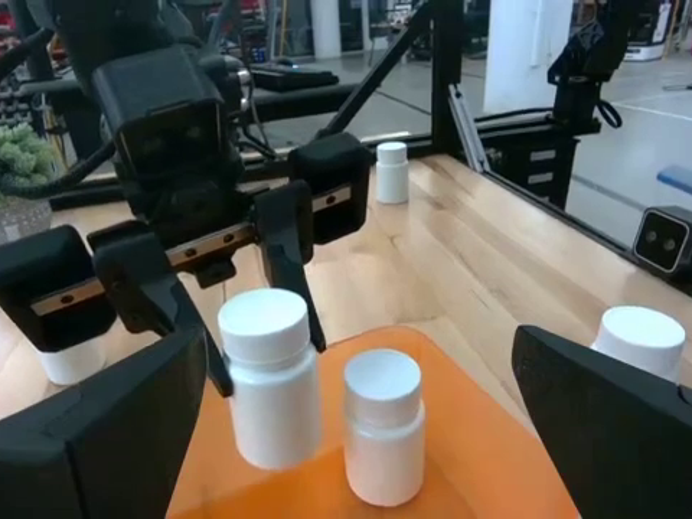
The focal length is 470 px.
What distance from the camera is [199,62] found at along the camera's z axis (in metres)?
0.203

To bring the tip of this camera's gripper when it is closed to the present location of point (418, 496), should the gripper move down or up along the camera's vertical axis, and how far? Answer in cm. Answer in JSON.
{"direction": "down", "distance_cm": 10.3}

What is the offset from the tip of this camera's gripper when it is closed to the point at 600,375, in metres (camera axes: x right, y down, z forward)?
(0.039, -0.001, -0.029)

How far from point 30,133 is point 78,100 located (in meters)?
0.434

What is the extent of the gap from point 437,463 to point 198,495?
0.133 meters

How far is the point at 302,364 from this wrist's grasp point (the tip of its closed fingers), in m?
0.079

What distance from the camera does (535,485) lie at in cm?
24.4

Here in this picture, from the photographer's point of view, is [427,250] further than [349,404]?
Yes

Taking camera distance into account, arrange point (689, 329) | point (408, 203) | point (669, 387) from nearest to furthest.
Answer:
point (669, 387) → point (689, 329) → point (408, 203)

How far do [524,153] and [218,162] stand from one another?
692 millimetres

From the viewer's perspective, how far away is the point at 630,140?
259.1 centimetres

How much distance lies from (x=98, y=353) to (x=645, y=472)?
36.2 cm

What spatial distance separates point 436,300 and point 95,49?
0.307 m

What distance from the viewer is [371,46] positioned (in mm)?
3907

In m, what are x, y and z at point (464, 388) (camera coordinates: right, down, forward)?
(0.077, 0.085, 0.309)

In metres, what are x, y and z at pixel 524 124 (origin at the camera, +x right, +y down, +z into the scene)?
(0.301, -0.229, 0.810)

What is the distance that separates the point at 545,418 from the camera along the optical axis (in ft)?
0.312

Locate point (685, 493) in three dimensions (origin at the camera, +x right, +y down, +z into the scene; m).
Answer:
(0.046, 0.032, 0.065)

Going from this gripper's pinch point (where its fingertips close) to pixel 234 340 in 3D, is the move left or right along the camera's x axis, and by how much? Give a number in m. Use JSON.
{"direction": "left", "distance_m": 0.046}

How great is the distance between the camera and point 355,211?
27.1 centimetres

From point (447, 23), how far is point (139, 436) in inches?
29.50

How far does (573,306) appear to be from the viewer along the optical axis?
384 mm

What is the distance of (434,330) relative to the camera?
36.8cm

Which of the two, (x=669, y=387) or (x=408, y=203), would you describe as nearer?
(x=669, y=387)

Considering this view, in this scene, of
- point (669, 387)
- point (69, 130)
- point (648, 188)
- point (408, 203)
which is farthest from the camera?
point (648, 188)

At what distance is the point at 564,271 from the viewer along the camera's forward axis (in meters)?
0.431

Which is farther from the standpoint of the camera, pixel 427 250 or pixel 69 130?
pixel 69 130
